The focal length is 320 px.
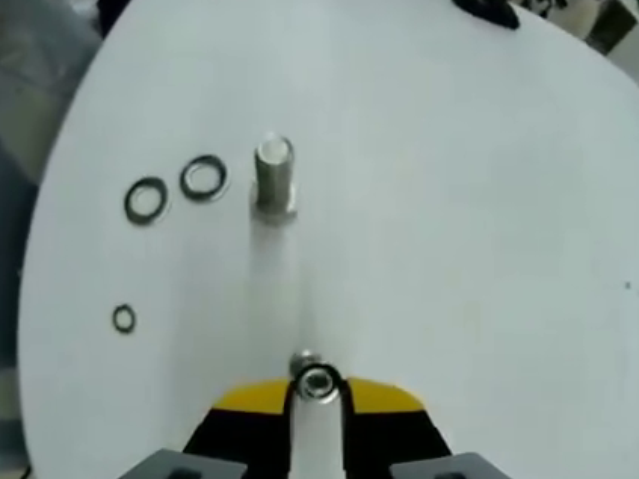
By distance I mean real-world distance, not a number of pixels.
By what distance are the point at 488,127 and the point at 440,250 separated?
0.14 meters

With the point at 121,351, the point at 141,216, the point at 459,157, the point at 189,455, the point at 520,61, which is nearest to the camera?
the point at 189,455

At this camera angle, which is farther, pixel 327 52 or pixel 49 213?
pixel 327 52

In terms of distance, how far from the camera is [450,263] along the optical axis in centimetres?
21.1

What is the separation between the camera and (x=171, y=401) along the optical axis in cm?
16.3

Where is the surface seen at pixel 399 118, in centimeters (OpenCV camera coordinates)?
(6.5, -9.7, 24.0)

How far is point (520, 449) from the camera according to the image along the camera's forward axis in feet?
0.58

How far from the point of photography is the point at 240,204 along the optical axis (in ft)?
0.67

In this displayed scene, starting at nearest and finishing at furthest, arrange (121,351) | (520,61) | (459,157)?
(121,351), (459,157), (520,61)

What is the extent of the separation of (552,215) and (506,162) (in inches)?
2.61

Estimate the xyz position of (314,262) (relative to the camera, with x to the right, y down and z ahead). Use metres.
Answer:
(-0.003, 0.014, 0.199)

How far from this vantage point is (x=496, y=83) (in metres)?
0.28

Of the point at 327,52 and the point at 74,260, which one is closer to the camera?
the point at 74,260

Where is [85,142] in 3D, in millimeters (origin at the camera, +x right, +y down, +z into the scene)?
(-190, -80, 201)

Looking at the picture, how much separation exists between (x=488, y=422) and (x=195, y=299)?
222 mm

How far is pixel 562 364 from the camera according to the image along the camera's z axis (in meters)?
0.20

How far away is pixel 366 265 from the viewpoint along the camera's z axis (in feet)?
0.66

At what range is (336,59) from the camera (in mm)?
251

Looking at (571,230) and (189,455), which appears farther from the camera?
(571,230)

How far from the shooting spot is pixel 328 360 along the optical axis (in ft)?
0.60

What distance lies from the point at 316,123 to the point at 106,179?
164 mm

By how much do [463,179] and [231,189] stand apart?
0.17 meters

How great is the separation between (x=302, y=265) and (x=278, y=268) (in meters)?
0.01
